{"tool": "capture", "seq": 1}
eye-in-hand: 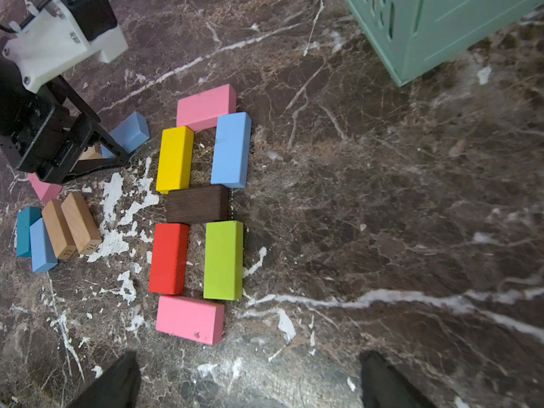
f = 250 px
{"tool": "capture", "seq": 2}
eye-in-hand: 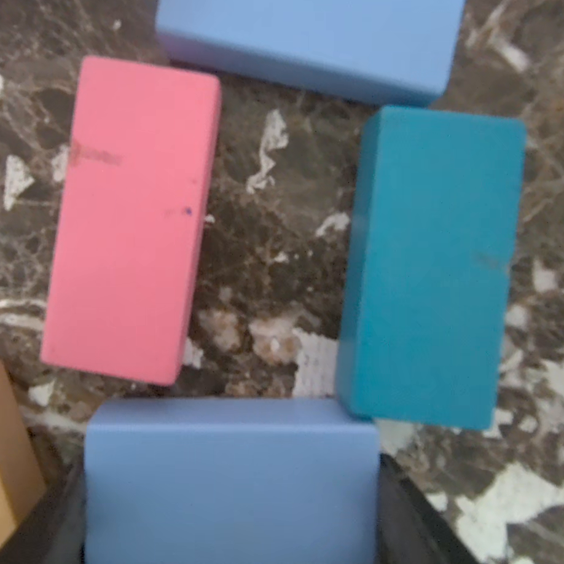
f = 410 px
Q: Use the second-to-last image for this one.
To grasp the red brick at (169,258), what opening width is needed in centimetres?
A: 3.3
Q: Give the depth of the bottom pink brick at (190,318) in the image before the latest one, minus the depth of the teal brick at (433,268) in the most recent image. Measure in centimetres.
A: 12.9
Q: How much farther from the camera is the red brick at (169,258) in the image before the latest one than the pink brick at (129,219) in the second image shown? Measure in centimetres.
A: 14.8
